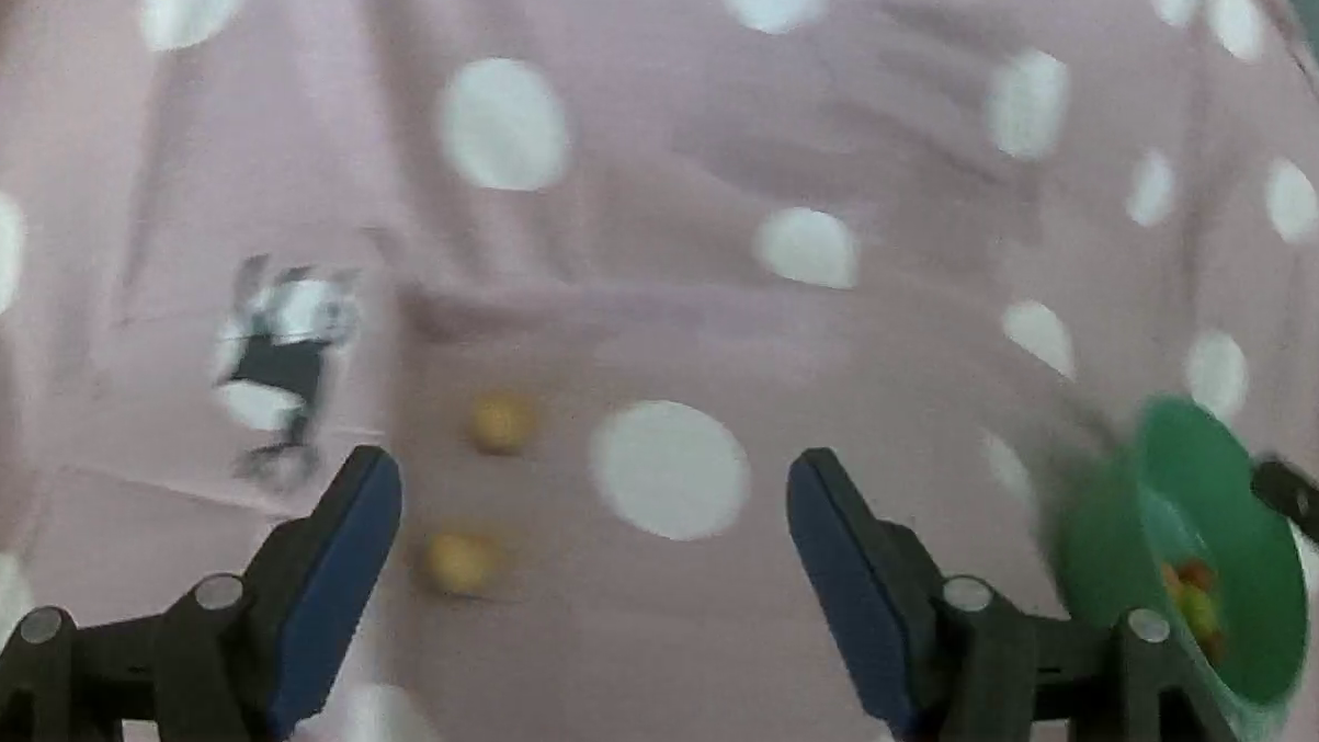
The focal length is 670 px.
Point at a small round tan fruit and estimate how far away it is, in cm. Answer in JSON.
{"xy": [504, 422], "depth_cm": 26.5}
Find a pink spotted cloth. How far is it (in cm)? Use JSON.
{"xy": [597, 52], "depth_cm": 33.1}
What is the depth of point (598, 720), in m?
0.201
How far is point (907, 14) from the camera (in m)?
0.317
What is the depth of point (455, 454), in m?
0.266
